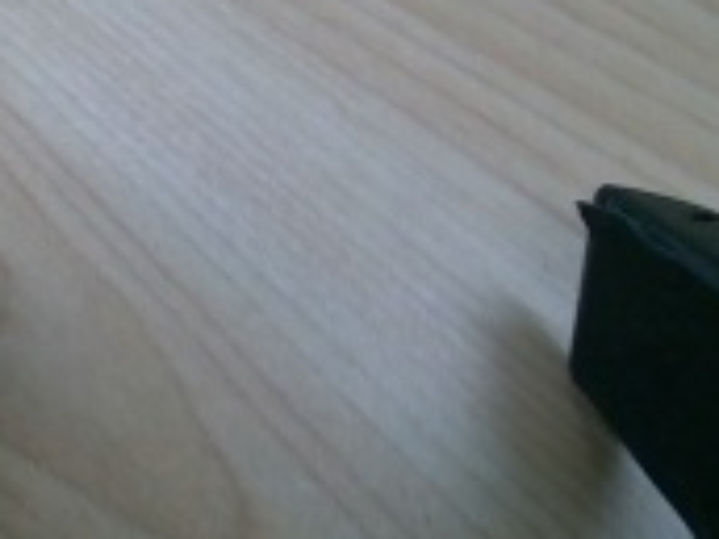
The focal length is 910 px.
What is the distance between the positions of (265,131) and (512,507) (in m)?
0.05

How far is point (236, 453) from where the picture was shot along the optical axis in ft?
0.34

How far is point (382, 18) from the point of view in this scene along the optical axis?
13.0 centimetres

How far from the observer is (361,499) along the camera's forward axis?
0.10 metres

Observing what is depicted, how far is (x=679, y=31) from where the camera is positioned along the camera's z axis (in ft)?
0.45

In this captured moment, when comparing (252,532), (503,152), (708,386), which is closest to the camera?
(708,386)

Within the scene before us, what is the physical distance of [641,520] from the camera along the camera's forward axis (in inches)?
4.28

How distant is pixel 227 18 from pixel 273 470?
0.205ft

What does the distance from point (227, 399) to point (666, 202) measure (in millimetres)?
50

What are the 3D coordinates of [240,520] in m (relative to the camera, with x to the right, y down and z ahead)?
(-0.013, 0.027, 0.100)

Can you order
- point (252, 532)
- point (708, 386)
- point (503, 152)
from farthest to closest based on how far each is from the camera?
point (503, 152) > point (252, 532) > point (708, 386)

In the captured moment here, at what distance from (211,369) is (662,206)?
0.05 meters

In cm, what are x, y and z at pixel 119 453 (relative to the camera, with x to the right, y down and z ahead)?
(-2.7, 2.0, 10.0)

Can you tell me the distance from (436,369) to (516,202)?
0.03m

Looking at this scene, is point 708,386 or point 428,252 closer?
point 708,386

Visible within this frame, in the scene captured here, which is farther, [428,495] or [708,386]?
[428,495]

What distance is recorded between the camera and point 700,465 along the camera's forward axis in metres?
0.08

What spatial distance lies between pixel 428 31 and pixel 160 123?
41mm

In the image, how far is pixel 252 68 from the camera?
123 millimetres

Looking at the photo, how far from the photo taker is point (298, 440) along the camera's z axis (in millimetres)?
104

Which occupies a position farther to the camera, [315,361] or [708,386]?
[315,361]

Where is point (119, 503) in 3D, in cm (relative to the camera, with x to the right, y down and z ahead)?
(-2.6, 2.5, 9.8)

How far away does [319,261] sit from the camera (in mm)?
114
